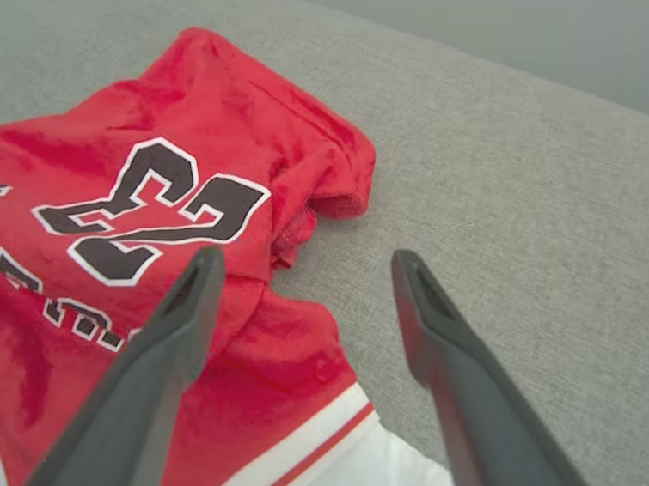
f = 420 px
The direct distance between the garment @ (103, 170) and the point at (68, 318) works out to 91 millimetres.
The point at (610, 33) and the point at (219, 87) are 447 millimetres apart.
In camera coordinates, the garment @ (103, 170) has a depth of 228 millimetres.
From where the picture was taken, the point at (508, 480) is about 62 millimetres away.
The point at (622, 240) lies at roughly 260 millimetres from the camera.
